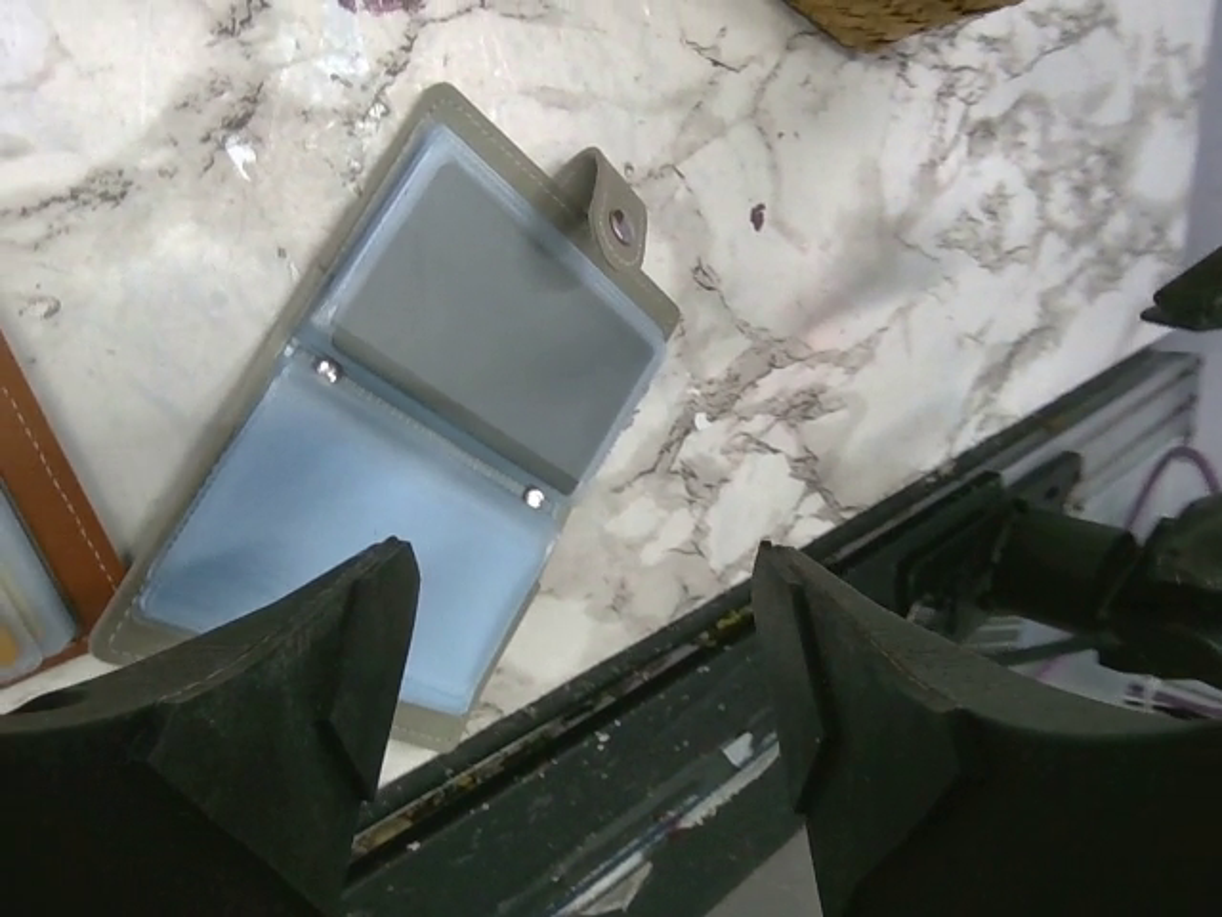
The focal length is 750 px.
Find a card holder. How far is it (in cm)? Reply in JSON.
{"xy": [451, 373], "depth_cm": 19.6}
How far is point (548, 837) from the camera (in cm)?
27.1
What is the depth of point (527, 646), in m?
0.246
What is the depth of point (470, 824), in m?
0.247
